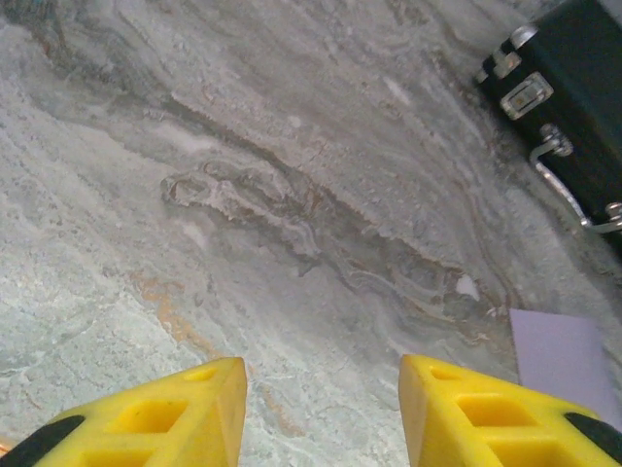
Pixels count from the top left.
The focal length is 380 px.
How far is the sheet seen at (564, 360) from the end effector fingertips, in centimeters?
About 29.4 centimeters.

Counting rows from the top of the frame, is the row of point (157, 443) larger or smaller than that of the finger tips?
The row number is larger for point (157, 443).

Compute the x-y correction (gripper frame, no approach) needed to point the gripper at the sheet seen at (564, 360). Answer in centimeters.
In the end effector's frame, pointing the fingers straight at the sheet seen at (564, 360) calls for a shift of 19.5 centimeters to the right and 14.9 centimeters down.

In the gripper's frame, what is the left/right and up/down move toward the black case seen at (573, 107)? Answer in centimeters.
Go 22.4 centimeters to the right and 2.9 centimeters up.

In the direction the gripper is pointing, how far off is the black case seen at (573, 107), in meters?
Approximately 0.283 meters.

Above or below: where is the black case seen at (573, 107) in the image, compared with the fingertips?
The black case seen at (573, 107) appears above the fingertips in the image.

